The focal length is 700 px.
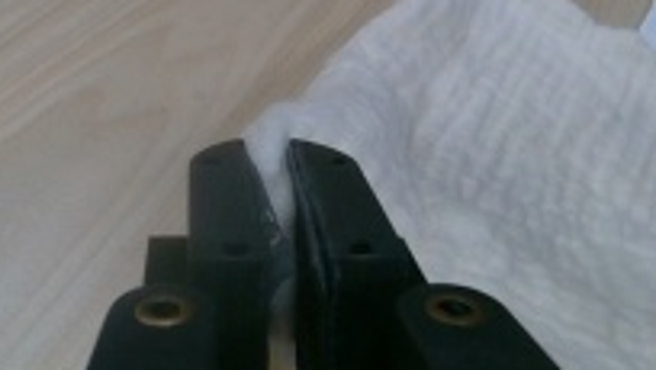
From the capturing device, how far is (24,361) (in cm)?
16.6

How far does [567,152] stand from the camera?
28.0cm

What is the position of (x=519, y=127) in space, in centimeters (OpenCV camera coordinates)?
(7.0, -2.2, 27.8)

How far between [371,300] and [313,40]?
198 millimetres

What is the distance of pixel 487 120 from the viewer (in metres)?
0.28

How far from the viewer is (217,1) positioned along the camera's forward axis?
256mm

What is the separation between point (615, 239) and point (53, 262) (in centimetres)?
19.3

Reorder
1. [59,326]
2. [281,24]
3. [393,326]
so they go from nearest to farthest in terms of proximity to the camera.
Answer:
1. [393,326]
2. [59,326]
3. [281,24]

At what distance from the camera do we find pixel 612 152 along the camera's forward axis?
0.943 ft

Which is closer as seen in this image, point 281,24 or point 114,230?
point 114,230

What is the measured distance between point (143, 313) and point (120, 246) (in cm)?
13.0

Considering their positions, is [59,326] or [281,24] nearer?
[59,326]

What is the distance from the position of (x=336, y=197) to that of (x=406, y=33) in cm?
20.3

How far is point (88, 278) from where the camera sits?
0.18m

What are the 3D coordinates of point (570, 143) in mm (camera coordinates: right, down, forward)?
(89, -16, 283)

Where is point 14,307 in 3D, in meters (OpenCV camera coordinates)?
(-0.081, 0.032, 0.171)

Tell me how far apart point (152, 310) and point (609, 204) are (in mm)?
236

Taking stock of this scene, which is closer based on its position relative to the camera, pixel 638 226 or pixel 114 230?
pixel 114 230

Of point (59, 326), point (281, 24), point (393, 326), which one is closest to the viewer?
point (393, 326)

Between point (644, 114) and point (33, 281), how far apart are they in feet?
0.80

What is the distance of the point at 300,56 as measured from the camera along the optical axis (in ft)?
0.85

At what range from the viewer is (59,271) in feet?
0.59

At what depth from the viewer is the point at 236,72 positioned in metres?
0.24
